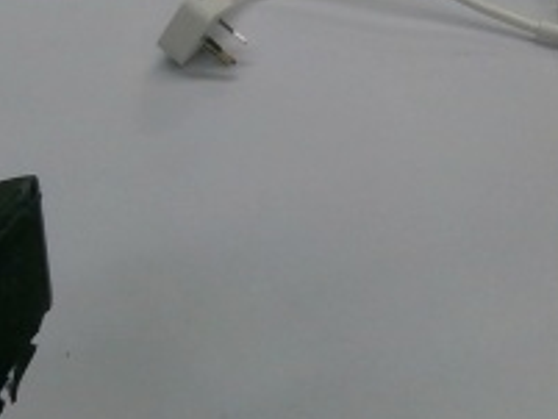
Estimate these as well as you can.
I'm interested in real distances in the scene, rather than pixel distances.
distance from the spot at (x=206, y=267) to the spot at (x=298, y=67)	0.147 meters
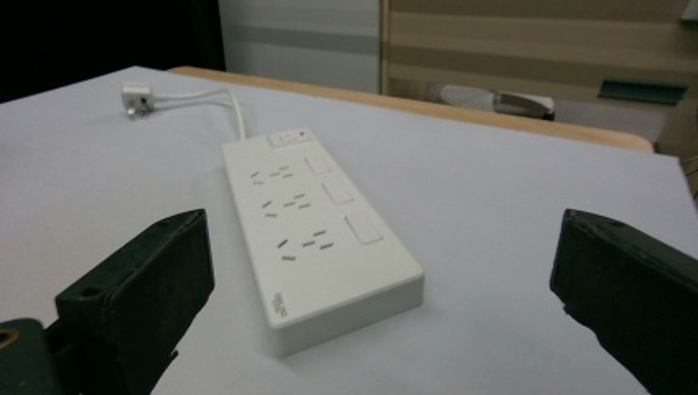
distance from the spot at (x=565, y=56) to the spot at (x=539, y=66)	0.081 meters
